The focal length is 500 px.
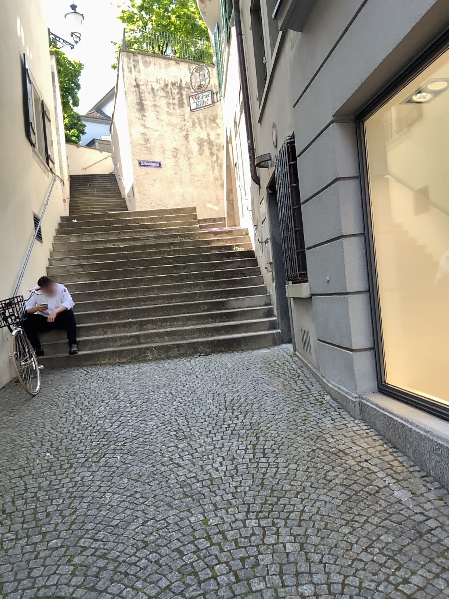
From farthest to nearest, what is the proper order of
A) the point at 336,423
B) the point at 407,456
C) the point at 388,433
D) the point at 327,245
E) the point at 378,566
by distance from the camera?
the point at 327,245 > the point at 336,423 > the point at 388,433 > the point at 407,456 > the point at 378,566

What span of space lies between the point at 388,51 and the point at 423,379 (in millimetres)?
2165

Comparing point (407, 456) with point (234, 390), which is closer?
point (407, 456)

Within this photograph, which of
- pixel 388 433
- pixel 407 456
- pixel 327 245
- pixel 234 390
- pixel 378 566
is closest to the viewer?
pixel 378 566

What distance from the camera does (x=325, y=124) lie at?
3582 mm

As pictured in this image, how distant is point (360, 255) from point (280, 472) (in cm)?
160

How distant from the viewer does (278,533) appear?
86.8 inches

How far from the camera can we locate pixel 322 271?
13.0ft

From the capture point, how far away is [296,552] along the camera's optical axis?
6.75ft

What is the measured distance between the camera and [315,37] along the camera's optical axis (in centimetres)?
366

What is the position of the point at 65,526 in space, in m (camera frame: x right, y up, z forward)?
(-0.78, -1.11, 2.42)

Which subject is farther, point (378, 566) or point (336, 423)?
point (336, 423)

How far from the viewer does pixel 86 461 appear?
10.6ft

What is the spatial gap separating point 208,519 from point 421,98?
3046 millimetres

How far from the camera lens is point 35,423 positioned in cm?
408

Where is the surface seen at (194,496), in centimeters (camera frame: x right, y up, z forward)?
(-16, -104, 262)

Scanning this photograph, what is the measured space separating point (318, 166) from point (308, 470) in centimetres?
227

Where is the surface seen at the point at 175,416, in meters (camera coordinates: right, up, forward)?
(-0.40, -0.95, 3.98)

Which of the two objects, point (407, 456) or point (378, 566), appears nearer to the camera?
point (378, 566)

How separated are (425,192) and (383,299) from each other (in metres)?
0.83

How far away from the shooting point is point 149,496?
2.66m

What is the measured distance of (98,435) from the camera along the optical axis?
3.69 meters

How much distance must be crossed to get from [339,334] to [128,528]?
2115 mm
